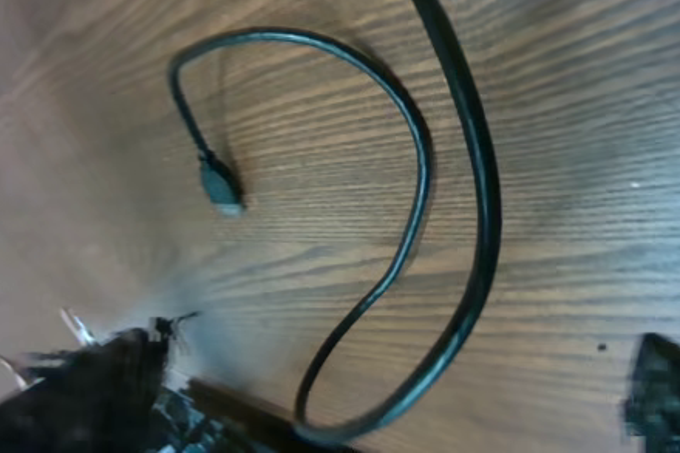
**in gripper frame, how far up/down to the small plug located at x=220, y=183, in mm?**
43 mm down.

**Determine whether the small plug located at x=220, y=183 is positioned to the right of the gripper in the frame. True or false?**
False.

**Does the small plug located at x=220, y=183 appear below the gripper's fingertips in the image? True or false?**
False.

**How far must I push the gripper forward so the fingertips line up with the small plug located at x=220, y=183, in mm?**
163 mm.

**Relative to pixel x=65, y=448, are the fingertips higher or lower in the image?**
Higher.

